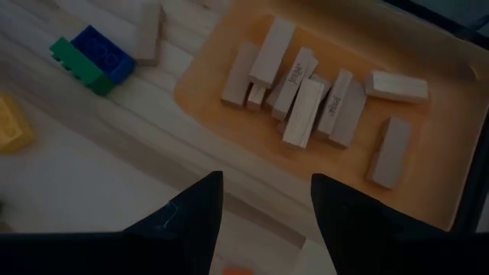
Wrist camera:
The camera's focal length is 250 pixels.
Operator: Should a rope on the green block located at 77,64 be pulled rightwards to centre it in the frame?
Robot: yes
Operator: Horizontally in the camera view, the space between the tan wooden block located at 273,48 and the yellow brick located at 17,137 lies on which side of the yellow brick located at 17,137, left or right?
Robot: right
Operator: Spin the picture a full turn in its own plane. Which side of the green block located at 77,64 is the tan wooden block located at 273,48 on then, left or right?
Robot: right
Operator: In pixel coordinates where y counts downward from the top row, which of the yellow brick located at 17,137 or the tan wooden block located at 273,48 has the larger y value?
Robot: the yellow brick
